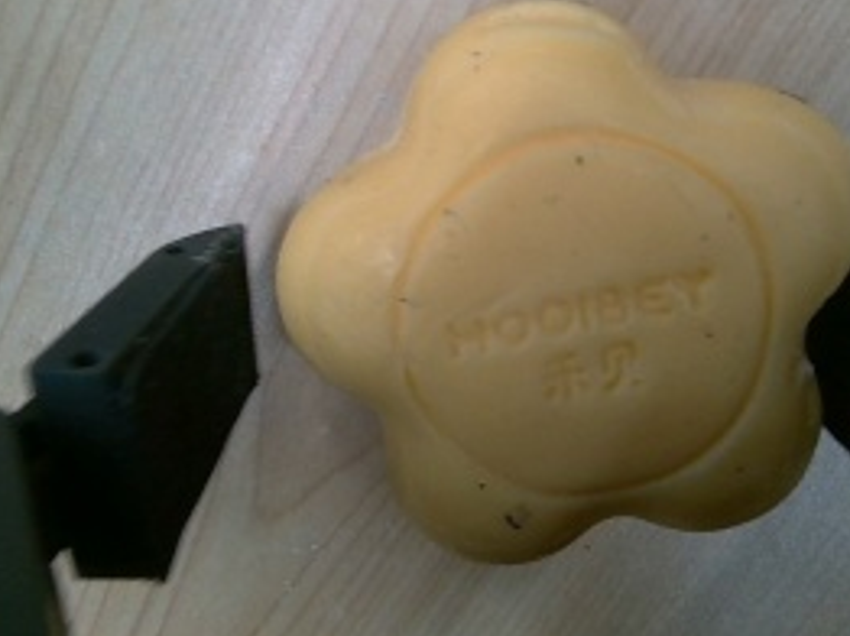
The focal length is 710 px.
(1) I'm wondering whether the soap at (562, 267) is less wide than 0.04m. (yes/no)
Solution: no
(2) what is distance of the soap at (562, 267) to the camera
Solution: About 0.059m from the camera.
